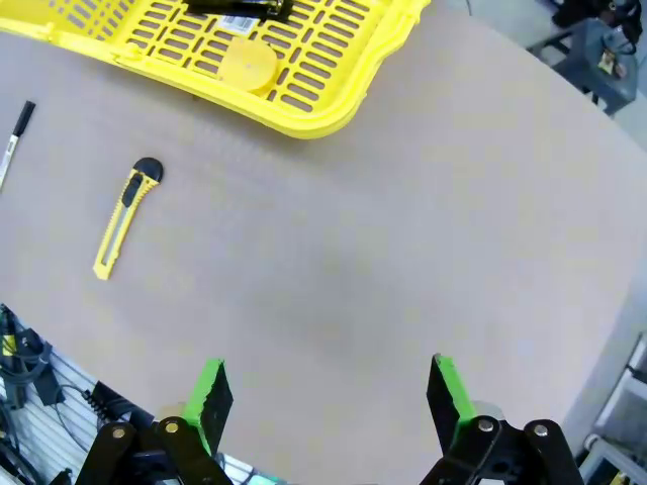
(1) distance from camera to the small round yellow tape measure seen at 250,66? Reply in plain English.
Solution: The z-distance from the camera to the small round yellow tape measure seen at 250,66 is 0.32 meters.
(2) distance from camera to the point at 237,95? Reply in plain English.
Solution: The z-distance from the camera to the point at 237,95 is 0.17 meters.
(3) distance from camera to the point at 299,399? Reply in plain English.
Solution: The z-distance from the camera to the point at 299,399 is 0.37 meters.
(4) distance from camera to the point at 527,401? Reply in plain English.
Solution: The z-distance from the camera to the point at 527,401 is 0.38 meters.
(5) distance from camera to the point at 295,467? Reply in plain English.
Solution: The z-distance from the camera to the point at 295,467 is 0.38 meters.
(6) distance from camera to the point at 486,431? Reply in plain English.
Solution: The z-distance from the camera to the point at 486,431 is 0.09 meters.
